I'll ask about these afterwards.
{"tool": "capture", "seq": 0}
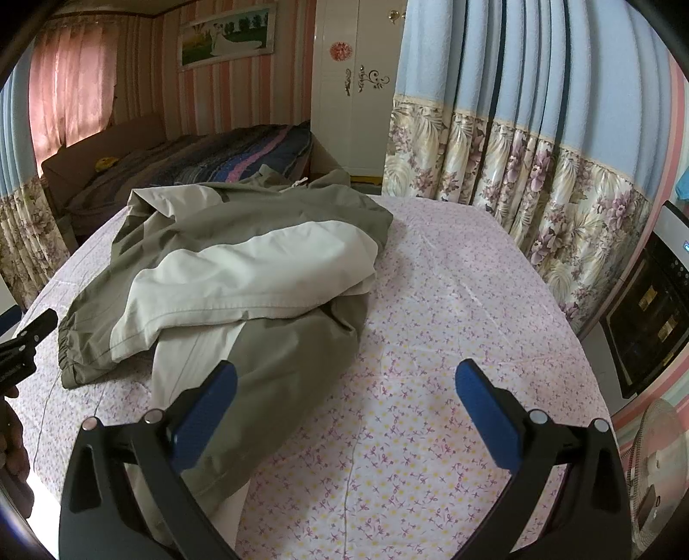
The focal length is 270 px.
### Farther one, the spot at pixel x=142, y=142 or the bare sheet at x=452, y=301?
the spot at pixel x=142, y=142

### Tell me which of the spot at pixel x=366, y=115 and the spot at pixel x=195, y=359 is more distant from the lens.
the spot at pixel x=366, y=115

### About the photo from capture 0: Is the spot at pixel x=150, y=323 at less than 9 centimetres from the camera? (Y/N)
N

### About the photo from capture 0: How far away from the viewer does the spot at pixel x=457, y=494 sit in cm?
15.9 centimetres

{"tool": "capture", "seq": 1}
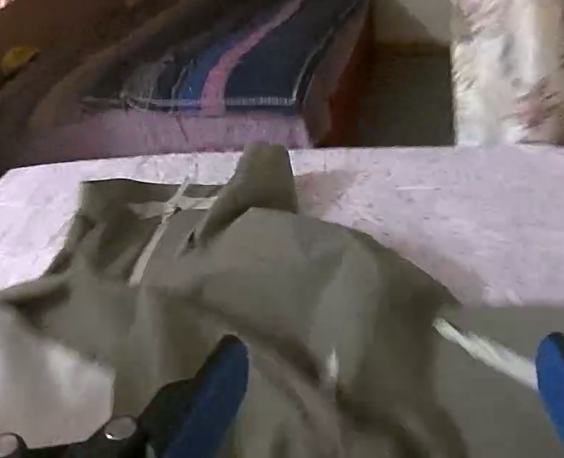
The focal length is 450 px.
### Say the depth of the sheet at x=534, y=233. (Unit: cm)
29.9 centimetres

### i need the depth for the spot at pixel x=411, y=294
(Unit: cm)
26.3 centimetres

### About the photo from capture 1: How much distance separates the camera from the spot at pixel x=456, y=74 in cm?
46.2 centimetres

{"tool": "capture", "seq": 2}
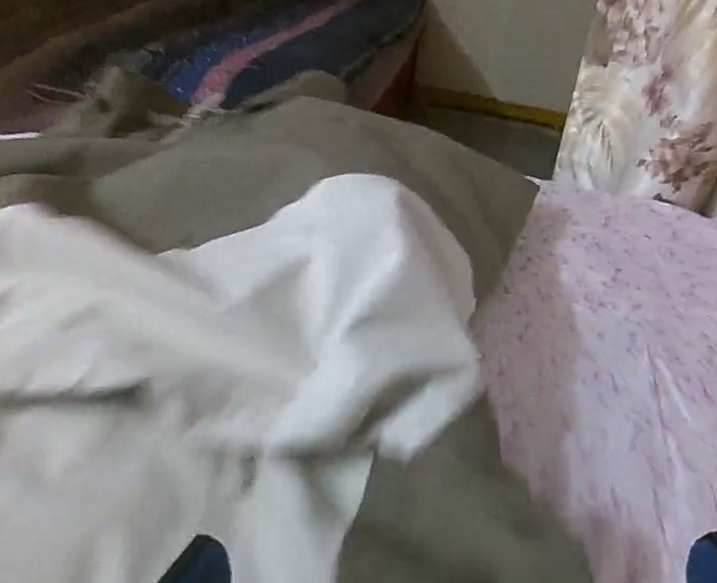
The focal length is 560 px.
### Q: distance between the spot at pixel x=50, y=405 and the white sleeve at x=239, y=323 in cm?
9.3 centimetres

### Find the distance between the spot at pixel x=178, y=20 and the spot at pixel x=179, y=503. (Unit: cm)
207.6 centimetres

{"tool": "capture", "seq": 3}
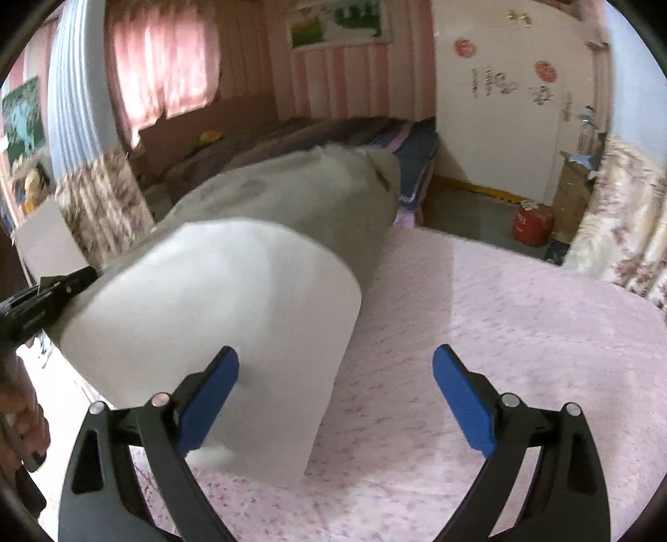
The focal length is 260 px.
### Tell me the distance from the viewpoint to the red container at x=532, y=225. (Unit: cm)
144.0 centimetres

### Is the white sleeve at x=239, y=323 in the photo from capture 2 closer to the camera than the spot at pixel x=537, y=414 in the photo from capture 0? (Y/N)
N

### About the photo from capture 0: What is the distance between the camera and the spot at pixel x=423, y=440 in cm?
20.3 centimetres

